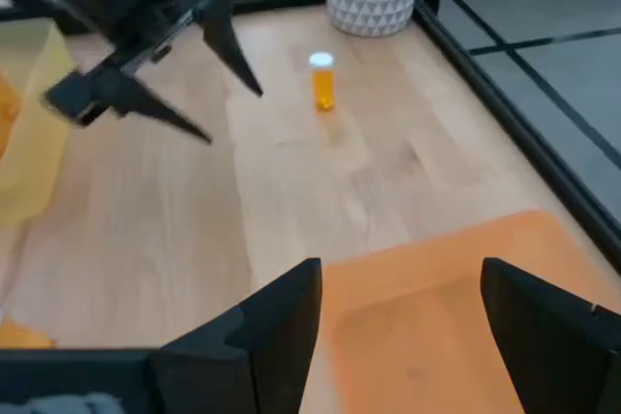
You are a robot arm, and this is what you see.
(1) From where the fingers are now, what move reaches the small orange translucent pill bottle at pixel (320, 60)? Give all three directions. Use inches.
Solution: 2.3 inches left, 2.5 inches up, 13.2 inches forward
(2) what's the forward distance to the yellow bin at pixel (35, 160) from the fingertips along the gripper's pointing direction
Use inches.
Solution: About 9.2 inches
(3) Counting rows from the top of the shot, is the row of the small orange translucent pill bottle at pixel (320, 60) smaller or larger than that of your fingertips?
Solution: Smaller
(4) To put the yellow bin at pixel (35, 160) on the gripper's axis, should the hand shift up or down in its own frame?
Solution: Down
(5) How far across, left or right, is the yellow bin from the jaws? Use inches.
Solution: 12.2 inches left
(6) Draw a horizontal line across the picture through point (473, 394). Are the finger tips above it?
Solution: Yes
